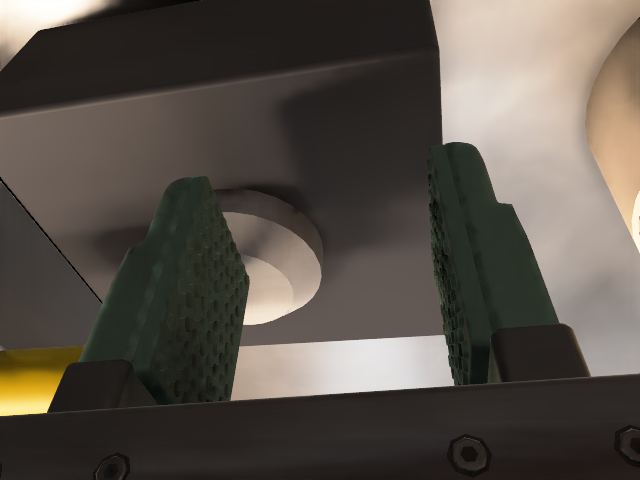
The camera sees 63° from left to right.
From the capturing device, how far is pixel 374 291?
0.610 feet

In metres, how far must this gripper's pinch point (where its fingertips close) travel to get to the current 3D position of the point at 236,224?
0.030

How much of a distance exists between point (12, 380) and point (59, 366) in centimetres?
1.4

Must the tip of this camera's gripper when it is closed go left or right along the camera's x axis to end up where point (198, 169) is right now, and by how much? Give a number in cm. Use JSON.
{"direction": "left", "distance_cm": 3.7}

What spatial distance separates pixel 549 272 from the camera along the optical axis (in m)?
0.256

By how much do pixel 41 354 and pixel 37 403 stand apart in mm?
14

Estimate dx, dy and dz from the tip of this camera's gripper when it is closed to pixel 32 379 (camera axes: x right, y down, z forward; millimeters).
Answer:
(-79, 42, 9)

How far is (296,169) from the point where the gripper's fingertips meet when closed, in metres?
0.024

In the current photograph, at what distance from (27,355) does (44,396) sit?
0.015 metres

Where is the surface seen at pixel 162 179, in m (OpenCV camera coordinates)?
(-0.046, -0.018, 0.153)

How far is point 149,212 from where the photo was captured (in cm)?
16.4

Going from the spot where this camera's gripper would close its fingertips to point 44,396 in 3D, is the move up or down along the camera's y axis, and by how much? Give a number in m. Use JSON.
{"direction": "down", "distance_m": 0.046}

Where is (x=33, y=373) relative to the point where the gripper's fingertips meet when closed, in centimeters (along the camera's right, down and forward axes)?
(-7.9, 4.0, 1.0)

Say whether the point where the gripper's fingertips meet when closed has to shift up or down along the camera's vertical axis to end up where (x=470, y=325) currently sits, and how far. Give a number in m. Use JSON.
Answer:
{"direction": "down", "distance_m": 0.018}

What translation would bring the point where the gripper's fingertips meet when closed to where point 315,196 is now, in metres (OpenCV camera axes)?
(-0.003, -0.008, 0.023)

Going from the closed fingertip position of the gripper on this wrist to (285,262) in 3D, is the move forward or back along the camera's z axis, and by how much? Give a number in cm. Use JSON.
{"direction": "forward", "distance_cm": 2.1}

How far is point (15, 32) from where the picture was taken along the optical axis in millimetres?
181

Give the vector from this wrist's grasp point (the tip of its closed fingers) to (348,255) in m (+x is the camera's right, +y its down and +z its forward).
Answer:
(0.007, 0.010, 0.042)

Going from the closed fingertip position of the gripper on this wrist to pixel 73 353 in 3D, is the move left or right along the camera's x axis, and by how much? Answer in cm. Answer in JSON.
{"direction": "left", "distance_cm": 7.0}

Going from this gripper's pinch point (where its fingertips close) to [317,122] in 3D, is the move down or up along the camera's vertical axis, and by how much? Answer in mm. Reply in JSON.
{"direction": "up", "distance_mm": 26}
